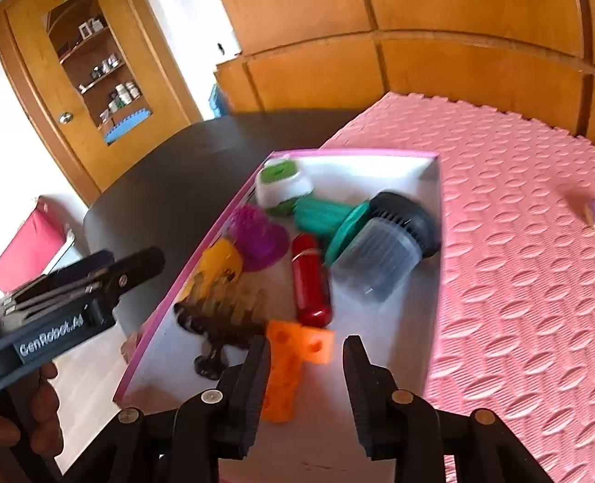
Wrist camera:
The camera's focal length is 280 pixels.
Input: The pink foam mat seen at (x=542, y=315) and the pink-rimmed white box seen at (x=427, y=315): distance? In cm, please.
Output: 9.2cm
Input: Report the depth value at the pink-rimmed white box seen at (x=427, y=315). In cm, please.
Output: 16.6cm
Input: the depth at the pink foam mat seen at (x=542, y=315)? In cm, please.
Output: 13.9cm
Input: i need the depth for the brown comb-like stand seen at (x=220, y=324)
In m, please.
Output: 0.150m
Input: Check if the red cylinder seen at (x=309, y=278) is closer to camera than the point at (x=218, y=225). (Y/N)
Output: Y
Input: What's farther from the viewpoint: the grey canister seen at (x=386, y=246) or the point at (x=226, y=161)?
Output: the point at (x=226, y=161)
